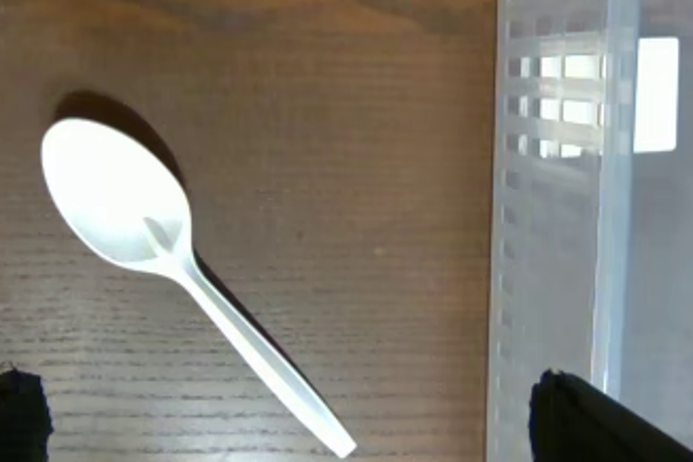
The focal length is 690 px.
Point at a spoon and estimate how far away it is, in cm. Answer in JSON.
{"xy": [117, 194], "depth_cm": 23.8}
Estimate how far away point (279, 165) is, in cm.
25.6
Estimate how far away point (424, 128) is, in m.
0.265
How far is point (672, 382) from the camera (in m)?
0.298
